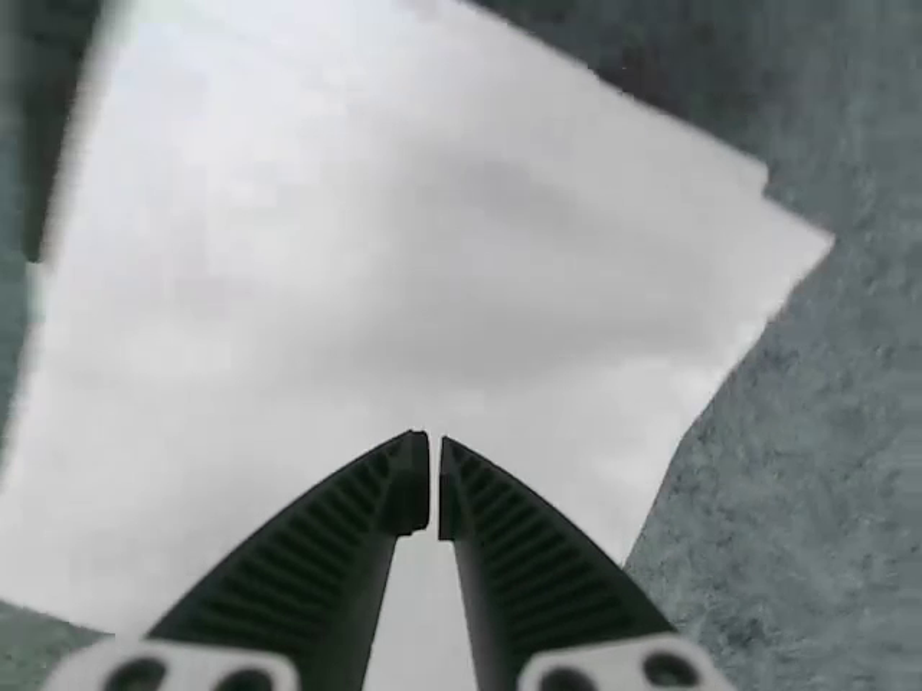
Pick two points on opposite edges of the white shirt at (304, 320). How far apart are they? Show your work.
Actual span ≈ 19.6 cm
Edges: (42, 262), (701, 410)
Span in the image = √((701 − 42)² + (410 − 262)²) = 675 px
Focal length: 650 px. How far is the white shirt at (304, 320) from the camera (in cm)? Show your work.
Distance from the camera = focal length × actual span ÷ span in the image = 650 × 19.6 ÷ 675 = 18.9 cm
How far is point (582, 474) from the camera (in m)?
0.208
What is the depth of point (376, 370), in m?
0.193
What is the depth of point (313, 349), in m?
0.190
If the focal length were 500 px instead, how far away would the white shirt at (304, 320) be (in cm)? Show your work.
Distance from the camera = focal length × actual span ÷ span in the image = 500 × 19.6 ÷ 675 = 14.5 cm
